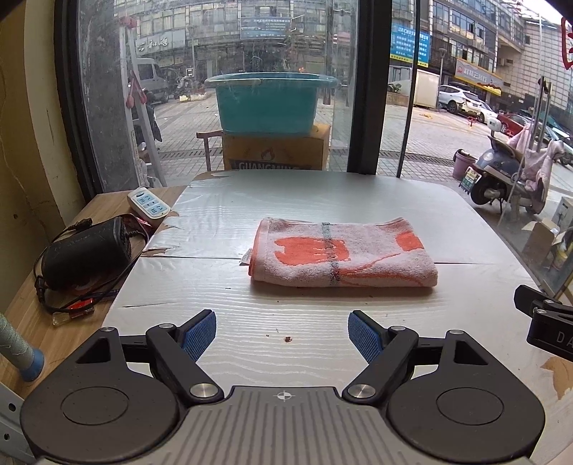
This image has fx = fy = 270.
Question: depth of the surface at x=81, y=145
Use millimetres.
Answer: 551 millimeters

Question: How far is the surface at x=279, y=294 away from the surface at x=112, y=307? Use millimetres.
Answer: 219 millimeters

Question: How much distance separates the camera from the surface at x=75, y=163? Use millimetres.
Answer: 561 millimeters

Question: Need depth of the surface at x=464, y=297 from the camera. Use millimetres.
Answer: 308 millimeters

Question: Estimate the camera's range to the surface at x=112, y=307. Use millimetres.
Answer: 290 millimeters

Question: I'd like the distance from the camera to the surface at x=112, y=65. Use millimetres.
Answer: 456 millimeters

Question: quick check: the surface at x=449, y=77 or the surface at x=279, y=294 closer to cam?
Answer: The surface at x=279, y=294

